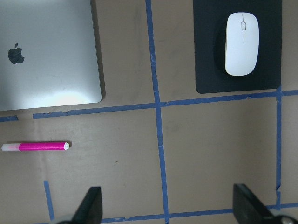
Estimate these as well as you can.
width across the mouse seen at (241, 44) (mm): 59
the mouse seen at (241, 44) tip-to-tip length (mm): 112
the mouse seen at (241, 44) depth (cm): 38.6
